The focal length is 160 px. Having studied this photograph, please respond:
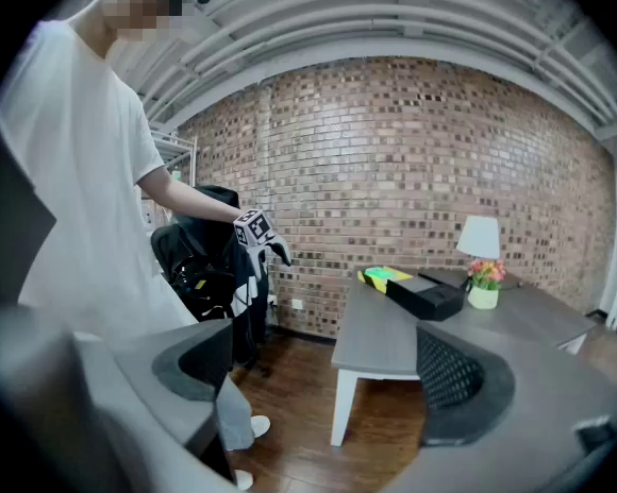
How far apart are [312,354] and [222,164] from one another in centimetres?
182.8

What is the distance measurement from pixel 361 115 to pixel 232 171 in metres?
1.11

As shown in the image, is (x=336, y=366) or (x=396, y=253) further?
(x=396, y=253)

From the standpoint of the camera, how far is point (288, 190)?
1.13 metres

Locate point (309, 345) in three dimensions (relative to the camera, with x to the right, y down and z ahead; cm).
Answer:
(-0.4, 87.0, 127.0)

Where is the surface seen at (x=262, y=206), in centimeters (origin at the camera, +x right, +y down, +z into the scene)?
(-36.4, -31.2, 122.1)

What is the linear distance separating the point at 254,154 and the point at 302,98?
1.896ft

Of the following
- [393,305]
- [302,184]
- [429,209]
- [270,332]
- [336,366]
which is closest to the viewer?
[336,366]

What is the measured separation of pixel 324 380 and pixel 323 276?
29.68 inches

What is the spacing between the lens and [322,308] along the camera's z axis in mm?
1218

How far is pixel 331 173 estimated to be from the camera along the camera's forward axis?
39.75 inches

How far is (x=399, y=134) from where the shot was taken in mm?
820

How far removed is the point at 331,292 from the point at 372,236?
0.51 meters

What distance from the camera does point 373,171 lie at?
3.024ft

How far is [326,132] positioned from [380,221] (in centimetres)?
71.8

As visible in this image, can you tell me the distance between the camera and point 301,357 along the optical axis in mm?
1143

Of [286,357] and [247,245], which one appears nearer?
[247,245]

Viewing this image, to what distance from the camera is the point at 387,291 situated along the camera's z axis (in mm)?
619

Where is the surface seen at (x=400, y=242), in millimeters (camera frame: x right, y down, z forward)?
(597, -25, 947)

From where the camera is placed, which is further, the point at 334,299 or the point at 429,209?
the point at 334,299

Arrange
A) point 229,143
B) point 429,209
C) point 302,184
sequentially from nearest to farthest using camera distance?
point 429,209 < point 302,184 < point 229,143

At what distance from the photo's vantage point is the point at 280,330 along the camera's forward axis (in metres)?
1.41

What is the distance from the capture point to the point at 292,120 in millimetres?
1022
